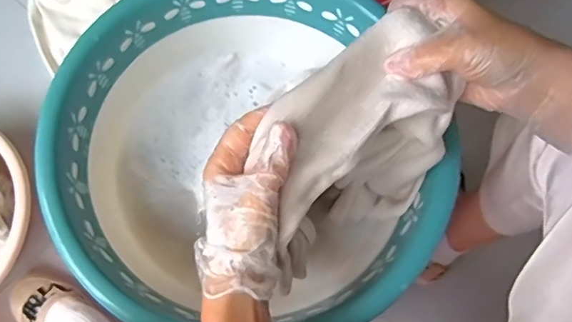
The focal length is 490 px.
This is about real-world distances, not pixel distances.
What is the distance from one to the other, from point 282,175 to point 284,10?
0.273 m

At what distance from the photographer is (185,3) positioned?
1.661ft

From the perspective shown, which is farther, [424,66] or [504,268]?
[504,268]

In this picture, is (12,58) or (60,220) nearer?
(60,220)

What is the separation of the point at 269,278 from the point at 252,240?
0.038m

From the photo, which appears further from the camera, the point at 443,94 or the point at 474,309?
the point at 474,309

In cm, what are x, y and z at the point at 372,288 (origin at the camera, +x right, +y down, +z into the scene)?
(7.3, 10.8, 41.6)

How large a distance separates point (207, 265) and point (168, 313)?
4.49 inches

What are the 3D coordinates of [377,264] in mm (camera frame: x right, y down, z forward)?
(82, 93, 443)

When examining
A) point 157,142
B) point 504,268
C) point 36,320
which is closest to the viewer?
point 157,142

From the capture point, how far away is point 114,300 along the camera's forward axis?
38.9 cm

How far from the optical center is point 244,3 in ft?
1.731

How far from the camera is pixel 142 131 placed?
21.49 inches

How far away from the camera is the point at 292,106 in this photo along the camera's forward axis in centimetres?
33.7

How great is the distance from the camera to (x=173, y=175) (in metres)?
0.526

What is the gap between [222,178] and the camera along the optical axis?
1.105 ft

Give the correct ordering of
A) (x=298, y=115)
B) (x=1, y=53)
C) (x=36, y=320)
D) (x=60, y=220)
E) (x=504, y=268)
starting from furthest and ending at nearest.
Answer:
(x=1, y=53)
(x=504, y=268)
(x=36, y=320)
(x=60, y=220)
(x=298, y=115)

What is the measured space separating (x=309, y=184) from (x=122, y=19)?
272mm

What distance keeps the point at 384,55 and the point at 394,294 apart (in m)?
0.195

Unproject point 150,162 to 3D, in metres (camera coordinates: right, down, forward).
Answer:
(-0.149, 0.002, 0.528)

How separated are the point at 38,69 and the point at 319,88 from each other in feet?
2.426

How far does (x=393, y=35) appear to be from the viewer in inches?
13.72

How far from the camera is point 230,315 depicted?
312 mm
